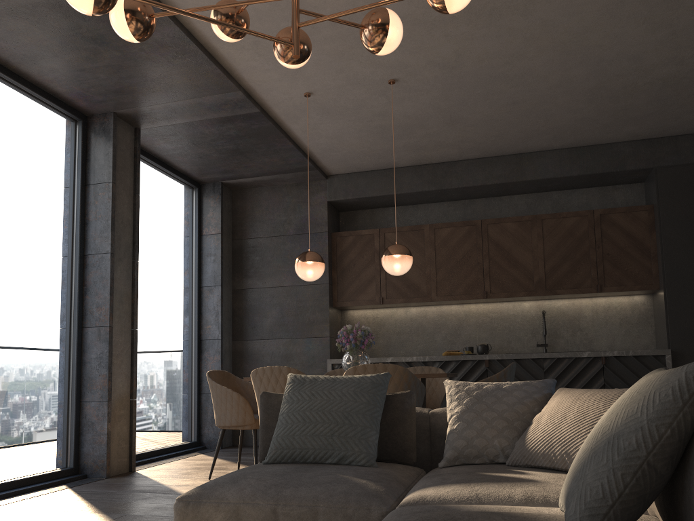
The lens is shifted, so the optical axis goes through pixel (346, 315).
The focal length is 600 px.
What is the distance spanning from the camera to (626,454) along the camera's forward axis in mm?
1281

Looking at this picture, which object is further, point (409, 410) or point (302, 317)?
point (302, 317)

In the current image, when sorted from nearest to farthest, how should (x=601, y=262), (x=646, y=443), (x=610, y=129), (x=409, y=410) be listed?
(x=646, y=443)
(x=409, y=410)
(x=610, y=129)
(x=601, y=262)

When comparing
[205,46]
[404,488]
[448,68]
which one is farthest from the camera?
[448,68]

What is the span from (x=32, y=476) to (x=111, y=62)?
9.90 ft

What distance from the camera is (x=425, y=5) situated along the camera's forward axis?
12.3 feet

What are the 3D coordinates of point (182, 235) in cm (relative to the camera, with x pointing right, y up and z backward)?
(-180, 88, -655)

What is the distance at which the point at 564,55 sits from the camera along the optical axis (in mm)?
4372

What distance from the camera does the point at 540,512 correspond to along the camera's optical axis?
1692 millimetres

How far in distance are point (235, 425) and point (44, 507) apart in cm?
136

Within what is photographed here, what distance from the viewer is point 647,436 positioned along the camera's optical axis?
1.27 metres

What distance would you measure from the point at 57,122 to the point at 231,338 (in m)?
3.00

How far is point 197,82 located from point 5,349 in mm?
2400

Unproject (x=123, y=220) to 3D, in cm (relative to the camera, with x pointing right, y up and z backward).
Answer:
(-191, 82, -513)

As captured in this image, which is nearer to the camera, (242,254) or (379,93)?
(379,93)

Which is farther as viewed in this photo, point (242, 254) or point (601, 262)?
point (242, 254)

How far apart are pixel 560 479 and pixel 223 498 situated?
1213mm

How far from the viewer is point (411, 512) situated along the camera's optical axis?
1778mm

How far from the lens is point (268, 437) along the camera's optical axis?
293cm

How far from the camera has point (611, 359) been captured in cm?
579

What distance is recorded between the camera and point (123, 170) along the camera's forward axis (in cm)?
515

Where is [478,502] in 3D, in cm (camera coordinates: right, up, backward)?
(43, -61, -197)

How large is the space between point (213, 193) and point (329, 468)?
5.04 meters
